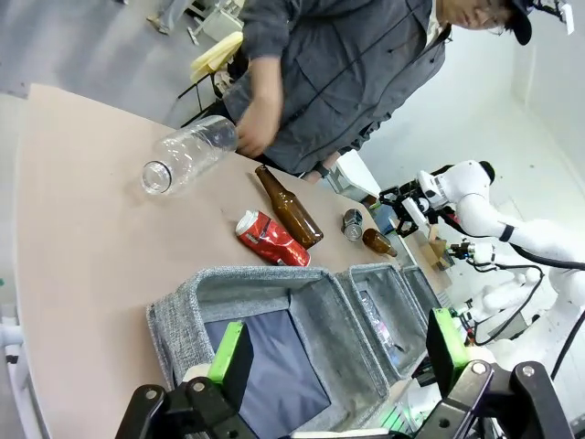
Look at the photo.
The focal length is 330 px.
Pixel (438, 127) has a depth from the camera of 388.5 centimeters.
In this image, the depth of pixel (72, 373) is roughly 21.2 centimeters.
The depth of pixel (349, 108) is 75.2 centimeters.
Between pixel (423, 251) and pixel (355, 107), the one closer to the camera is pixel (355, 107).
